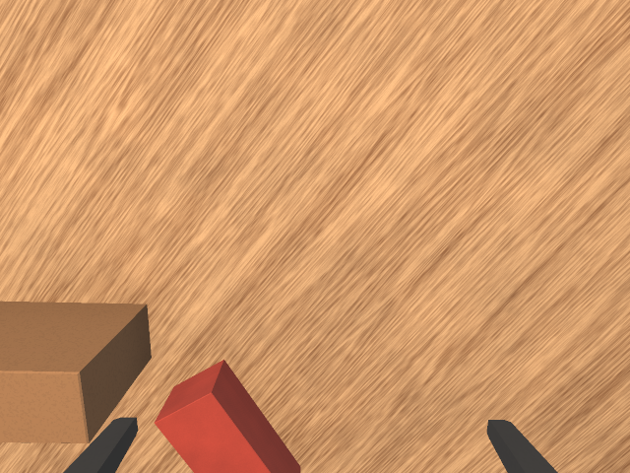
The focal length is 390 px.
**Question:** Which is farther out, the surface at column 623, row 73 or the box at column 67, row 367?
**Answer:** The surface at column 623, row 73.

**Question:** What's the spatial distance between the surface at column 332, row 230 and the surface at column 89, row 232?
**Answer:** Around 166 millimetres.

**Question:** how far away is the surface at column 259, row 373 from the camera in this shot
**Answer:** Around 293 millimetres.

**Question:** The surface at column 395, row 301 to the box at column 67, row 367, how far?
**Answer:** Around 203 millimetres.

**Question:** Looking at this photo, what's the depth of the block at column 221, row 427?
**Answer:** Around 257 millimetres.

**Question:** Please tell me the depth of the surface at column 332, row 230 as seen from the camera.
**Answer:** Around 267 millimetres.

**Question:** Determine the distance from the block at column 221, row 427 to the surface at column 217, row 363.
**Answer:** Around 47 millimetres.

